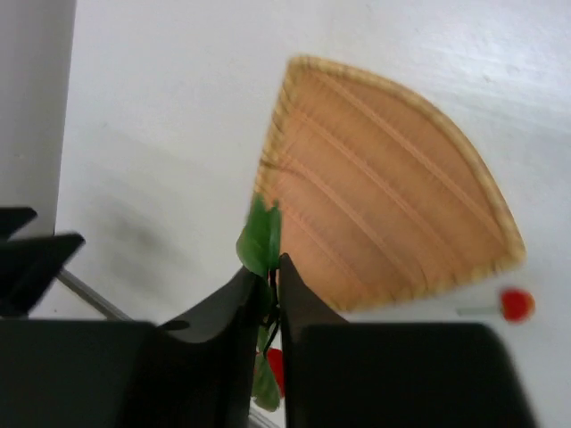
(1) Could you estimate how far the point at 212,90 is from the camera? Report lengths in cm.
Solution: 37.3 cm
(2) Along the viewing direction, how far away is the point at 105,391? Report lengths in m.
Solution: 0.030 m
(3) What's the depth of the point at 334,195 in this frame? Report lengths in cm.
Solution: 32.2 cm
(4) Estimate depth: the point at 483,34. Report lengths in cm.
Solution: 25.3 cm
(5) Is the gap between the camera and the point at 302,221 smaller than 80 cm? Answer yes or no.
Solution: Yes
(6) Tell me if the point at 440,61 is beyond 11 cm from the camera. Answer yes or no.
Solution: Yes
